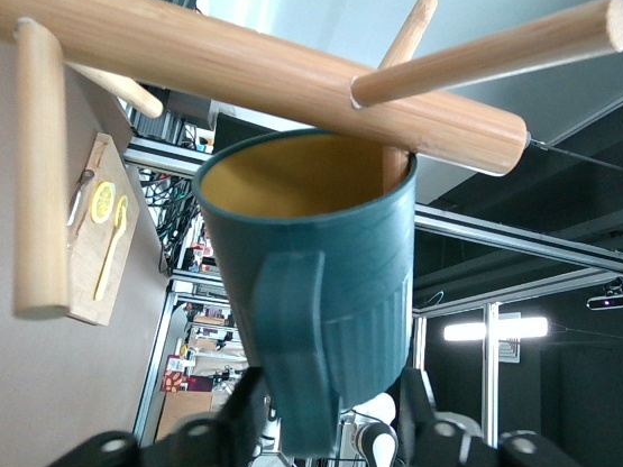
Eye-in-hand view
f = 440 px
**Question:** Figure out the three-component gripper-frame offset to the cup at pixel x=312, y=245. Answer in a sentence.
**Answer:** Move the gripper 0.5 centimetres to the left, 5.9 centimetres up and 2.8 centimetres back.

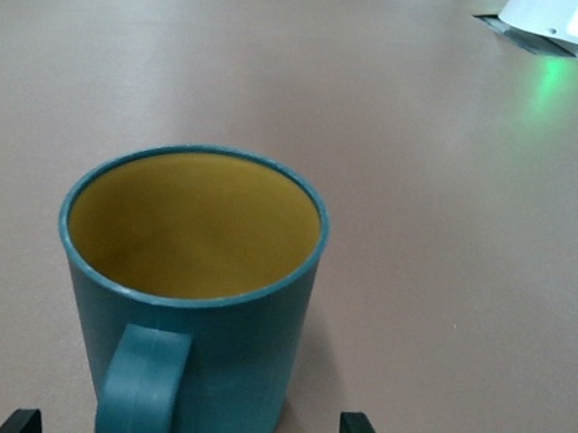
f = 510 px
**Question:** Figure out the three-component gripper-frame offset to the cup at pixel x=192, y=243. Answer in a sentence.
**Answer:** Move the gripper 0.2 centimetres to the left, 5.4 centimetres up and 4.1 centimetres forward.

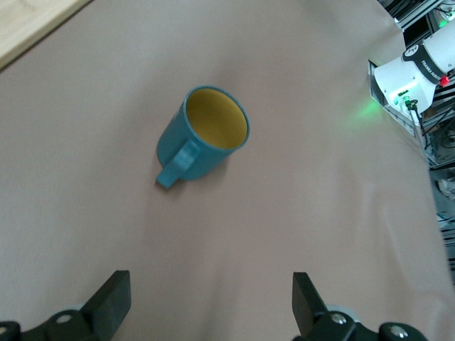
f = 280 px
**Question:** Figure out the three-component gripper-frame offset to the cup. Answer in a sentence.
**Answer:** Move the gripper 1.5 centimetres to the left, 10.4 centimetres up and 19.1 centimetres forward.

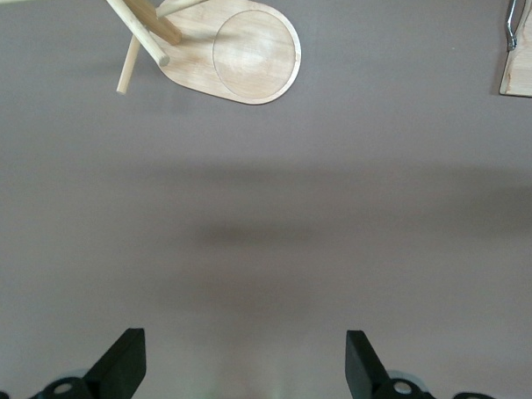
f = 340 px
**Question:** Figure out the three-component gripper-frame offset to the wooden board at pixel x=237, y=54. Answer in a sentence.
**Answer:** Move the gripper 3.5 centimetres to the left, 25.4 centimetres up and 34.8 centimetres forward.

